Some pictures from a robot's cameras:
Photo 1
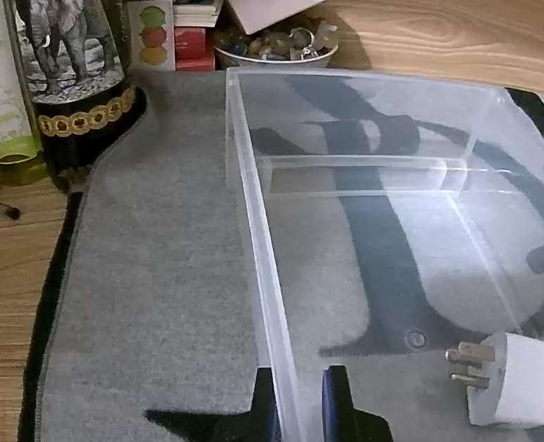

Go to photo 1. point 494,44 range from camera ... 42 centimetres
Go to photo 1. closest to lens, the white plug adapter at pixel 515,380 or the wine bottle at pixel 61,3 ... the white plug adapter
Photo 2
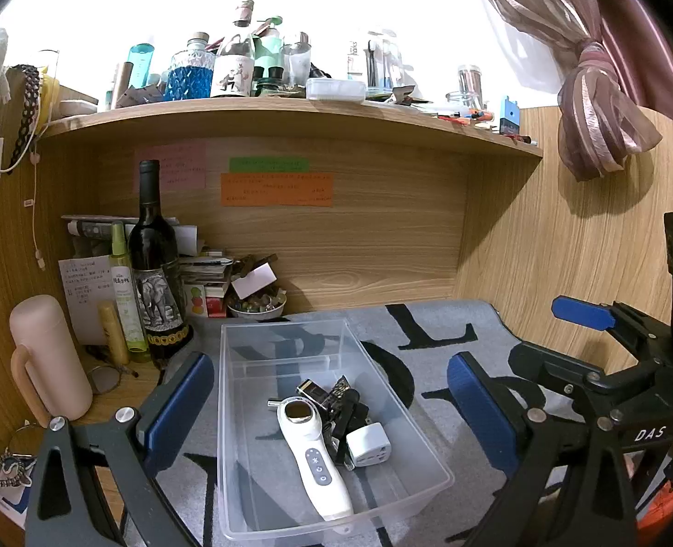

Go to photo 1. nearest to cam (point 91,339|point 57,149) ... point 91,339
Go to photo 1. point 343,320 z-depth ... 20 centimetres
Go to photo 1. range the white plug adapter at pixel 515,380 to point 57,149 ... 27 centimetres
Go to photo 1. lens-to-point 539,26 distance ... 40 centimetres
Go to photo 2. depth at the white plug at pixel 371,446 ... 22 centimetres
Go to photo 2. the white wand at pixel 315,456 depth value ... 22 centimetres
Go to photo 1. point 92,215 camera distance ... 23 centimetres
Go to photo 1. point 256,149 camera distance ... 24 centimetres
